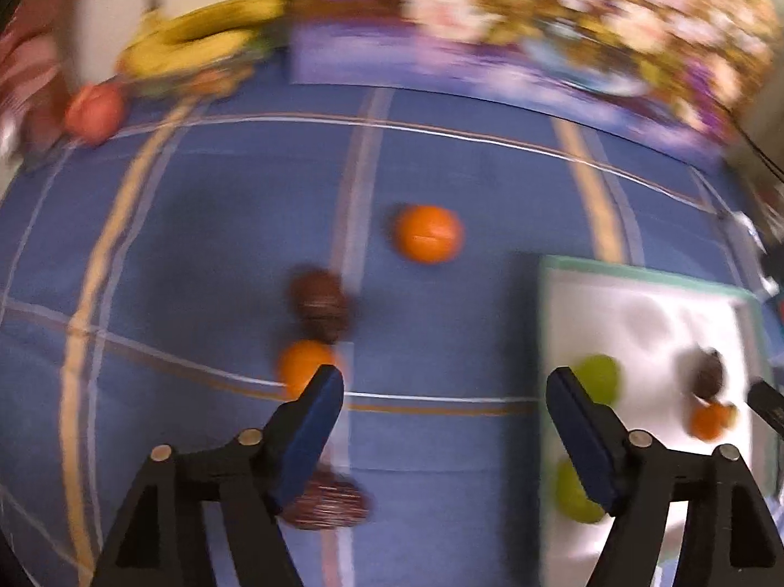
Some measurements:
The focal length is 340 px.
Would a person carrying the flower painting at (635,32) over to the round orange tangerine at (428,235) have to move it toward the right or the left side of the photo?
Left
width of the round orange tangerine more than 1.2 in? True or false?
True
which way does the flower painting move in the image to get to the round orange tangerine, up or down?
Down
